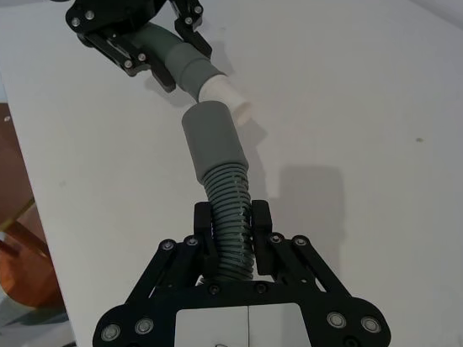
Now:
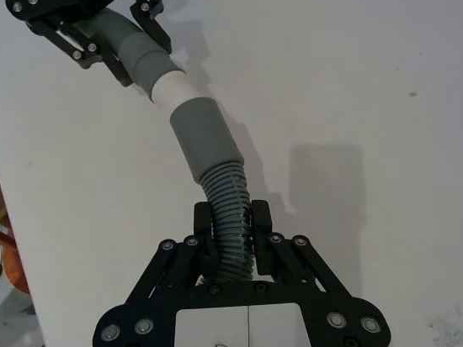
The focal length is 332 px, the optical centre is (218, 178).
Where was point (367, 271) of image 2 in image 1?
[377, 301]
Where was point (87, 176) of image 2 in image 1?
[117, 197]
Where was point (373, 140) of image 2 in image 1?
[383, 179]
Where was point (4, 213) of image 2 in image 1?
[13, 220]
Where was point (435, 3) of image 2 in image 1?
[440, 57]
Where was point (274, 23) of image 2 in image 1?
[293, 63]
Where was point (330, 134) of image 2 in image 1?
[344, 171]
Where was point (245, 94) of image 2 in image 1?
[265, 128]
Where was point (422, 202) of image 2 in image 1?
[427, 239]
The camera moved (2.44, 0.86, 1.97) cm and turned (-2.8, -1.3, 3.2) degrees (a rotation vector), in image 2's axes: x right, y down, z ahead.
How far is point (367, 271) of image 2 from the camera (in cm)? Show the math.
Same point in image 1: (377, 301)
Lens distortion: small
Corrected for the turn = (377, 301) rotated by (2.8, 1.3, -3.2) degrees = (390, 275)
Shift in x = 390 − 367 = 23 px
Pixels from centre = 390 − 218 = 172 px
Depth = (focal length × move right − pixels from centre × move ahead) / shift = (332 × 2.44 − 172 × 1.97) / 23 = (810.08 − 338.84) / 23 = 471.24 / 23 = 20.5 cm
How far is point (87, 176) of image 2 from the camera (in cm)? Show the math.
Same point in image 1: (117, 197)
Lens distortion: small
Corrected for the turn = (117, 197) rotated by (2.8, 1.3, -3.2) degrees = (126, 186)
Shift in x = 126 − 87 = 39 px
Pixels from centre = 126 − 218 = -92 px
Depth = (focal length × move right − pixels from centre × move ahead) / shift = (332 × 2.44 − (-92) × 1.97) / 39 = (810.08 − (-181.24)) / 39 = 991.32 / 39 = 25.4 cm
